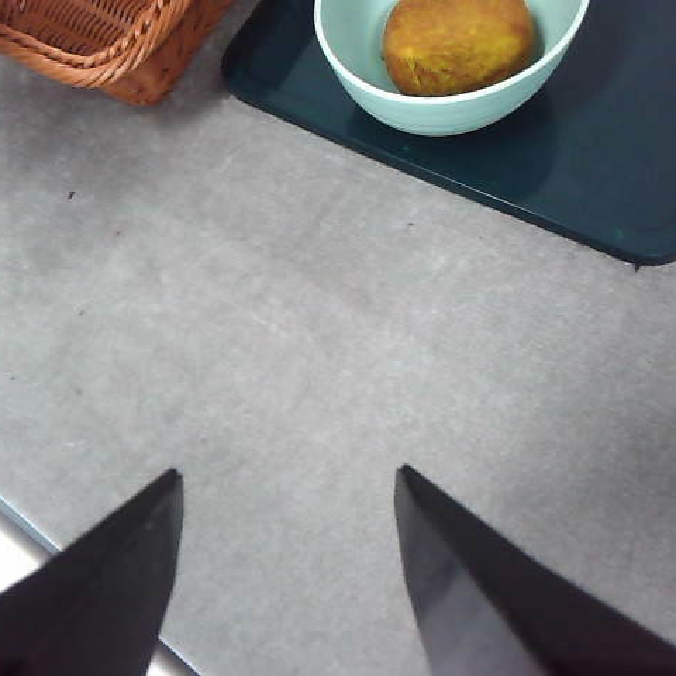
Query: Looking down from my wrist, is the dark plate at pixel (x=613, y=157) off to my left? (yes/no)
Result: no
Query: What would it take, sideways and vertically, for the arm to point at the yellow-brown fruit at pixel (x=458, y=42), in inches?
Result: right 3.1 inches, up 3.6 inches
Query: What depth would a depth sensor at the camera report for the dark plate at pixel (x=613, y=157), in inches?
Result: ~11.9 inches
Query: Up or down in the image to point at the dark plate at pixel (x=613, y=157)?
Result: up
